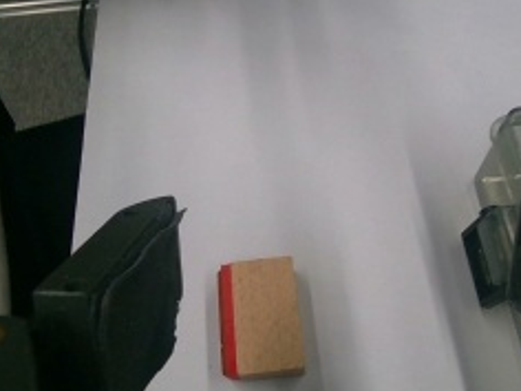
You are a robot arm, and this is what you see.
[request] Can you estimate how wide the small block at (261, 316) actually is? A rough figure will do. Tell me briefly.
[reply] Around 25 millimetres across.
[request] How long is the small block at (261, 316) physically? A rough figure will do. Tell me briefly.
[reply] Around 35 millimetres, longest side.
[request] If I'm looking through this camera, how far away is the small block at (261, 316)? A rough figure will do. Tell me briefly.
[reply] It's about 147 millimetres away.
